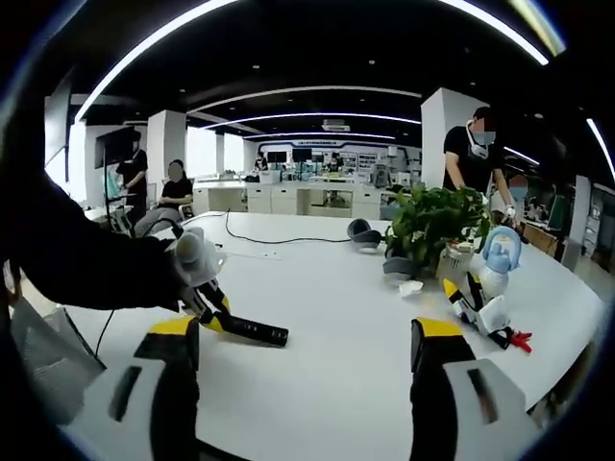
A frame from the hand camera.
**Question:** ok so the spot at pixel x=211, y=375 and the potted green plant located at x=432, y=224, which one is further away from the camera in this shot
Format: JSON
**Answer:** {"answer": "potted green plant located at x=432, y=224"}

**Question:** Give me the range from the camera to the spot at pixel x=156, y=217. Use cm. Format: JSON
**Answer:** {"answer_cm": 174.9}

**Question:** What's the distance from my viewpoint to the spot at pixel x=300, y=403, in cm? Format: JSON
**Answer:** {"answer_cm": 21.3}

**Question:** How far off is the spot at pixel x=340, y=140 from the potted green plant located at x=432, y=224, in cm? Format: JSON
**Answer:** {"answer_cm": 453.6}

**Question:** What's the depth to the spot at pixel x=340, y=140, in cm? Format: JSON
**Answer:** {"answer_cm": 445.7}

**Question:** What's the depth to the spot at pixel x=203, y=153, in cm? Format: JSON
**Answer:** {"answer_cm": 406.9}

**Question:** Camera distance of the spot at pixel x=423, y=276, in cm? Format: JSON
**Answer:** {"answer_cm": 56.1}

**Question:** How far off is the spot at pixel x=156, y=217 from the spot at pixel x=423, y=276, in cm? Format: JSON
**Answer:** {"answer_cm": 232.9}

